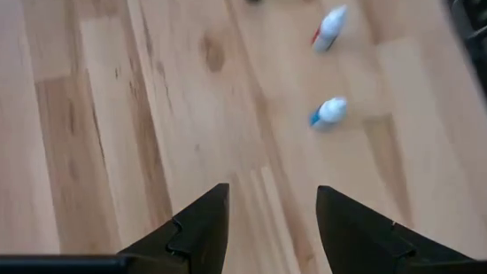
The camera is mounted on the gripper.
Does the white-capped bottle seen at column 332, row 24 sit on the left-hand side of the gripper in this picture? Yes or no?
no
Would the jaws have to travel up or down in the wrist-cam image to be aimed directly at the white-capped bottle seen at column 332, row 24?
It's up.
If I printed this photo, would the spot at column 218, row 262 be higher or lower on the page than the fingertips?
The spot at column 218, row 262 is lower in the photo.
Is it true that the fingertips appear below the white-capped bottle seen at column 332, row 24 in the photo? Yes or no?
Yes.
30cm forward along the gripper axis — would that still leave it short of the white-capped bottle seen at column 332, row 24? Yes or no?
no
